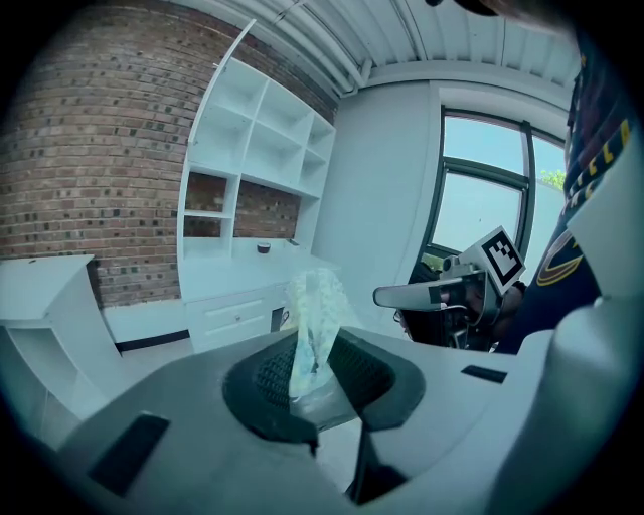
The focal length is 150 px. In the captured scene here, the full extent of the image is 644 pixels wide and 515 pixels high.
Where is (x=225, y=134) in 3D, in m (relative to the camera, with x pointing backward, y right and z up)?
(-0.743, -0.630, 0.804)

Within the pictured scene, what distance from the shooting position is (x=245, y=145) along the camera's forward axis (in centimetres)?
69.6

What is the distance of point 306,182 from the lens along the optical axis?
4.331 ft

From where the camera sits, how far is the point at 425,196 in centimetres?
107.3

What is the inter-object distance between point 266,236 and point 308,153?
2.667ft

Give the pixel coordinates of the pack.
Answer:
(314, 321)

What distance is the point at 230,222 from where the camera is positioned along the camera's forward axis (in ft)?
2.628

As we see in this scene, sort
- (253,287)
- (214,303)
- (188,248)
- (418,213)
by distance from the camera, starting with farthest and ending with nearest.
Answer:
(418,213) → (188,248) → (253,287) → (214,303)

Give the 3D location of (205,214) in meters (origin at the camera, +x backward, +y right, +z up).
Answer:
(-0.678, -0.612, 0.220)

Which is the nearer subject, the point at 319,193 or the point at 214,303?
the point at 214,303

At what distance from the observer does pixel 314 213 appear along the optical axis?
1.349 metres

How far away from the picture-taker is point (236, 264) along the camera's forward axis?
0.808 meters

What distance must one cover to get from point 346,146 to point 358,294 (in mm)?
1523

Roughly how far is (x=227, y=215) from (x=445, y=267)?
960 mm

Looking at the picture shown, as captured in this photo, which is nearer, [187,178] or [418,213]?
[187,178]

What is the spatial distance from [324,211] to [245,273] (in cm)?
107.9

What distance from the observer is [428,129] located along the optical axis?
956mm

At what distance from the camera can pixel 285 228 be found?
1.514 metres
